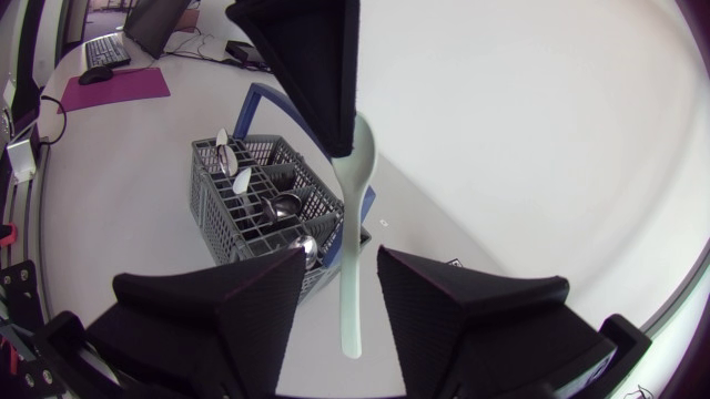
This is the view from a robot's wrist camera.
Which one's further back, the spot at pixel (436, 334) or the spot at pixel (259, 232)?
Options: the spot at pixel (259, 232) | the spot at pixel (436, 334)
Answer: the spot at pixel (259, 232)
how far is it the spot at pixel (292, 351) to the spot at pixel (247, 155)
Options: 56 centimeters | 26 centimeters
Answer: 26 centimeters
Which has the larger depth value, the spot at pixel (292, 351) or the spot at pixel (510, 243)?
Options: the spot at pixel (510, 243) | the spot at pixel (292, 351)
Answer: the spot at pixel (510, 243)
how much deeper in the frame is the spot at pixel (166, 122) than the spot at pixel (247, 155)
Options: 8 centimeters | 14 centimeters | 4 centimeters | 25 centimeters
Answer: 14 centimeters
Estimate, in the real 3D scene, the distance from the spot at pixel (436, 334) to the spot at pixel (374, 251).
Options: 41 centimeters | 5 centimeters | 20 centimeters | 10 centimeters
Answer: 41 centimeters
